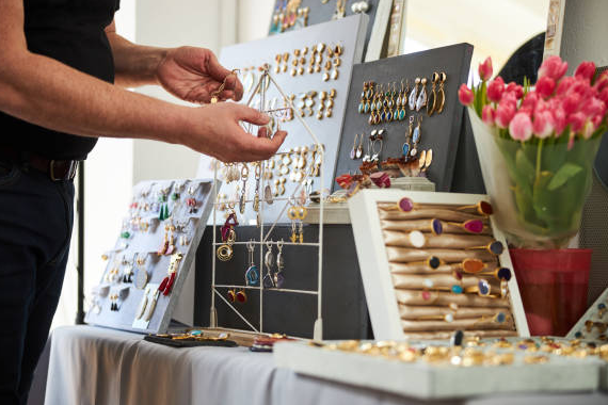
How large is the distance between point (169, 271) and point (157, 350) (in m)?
0.30

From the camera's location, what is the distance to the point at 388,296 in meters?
1.07

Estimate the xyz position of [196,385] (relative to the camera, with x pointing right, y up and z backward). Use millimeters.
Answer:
(-188, -321, -1261)

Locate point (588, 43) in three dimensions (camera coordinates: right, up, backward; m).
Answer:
(0.60, 0.34, -1.51)

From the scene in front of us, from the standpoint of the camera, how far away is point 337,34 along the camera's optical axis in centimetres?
186

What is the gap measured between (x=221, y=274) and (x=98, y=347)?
0.31 m

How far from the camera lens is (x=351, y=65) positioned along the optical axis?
5.82 ft

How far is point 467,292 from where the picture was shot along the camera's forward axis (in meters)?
1.15

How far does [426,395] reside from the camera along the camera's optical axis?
0.75 m

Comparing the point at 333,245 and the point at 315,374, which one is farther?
the point at 333,245

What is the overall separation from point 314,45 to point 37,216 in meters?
0.95

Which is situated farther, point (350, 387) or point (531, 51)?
point (531, 51)

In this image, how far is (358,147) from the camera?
1647mm

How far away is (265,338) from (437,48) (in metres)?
0.72

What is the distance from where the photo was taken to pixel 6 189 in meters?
1.15

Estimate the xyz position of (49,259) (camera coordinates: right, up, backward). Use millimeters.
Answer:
(-452, -101, -1276)

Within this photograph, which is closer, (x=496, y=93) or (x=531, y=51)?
(x=496, y=93)

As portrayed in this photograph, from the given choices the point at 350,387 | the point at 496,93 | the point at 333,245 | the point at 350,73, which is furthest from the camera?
the point at 350,73

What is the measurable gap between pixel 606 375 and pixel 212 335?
33.1 inches

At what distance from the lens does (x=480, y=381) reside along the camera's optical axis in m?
0.78

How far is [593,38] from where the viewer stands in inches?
59.2

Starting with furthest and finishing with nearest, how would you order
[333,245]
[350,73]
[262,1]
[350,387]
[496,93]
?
[262,1], [350,73], [333,245], [496,93], [350,387]

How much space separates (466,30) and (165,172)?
1.39 m
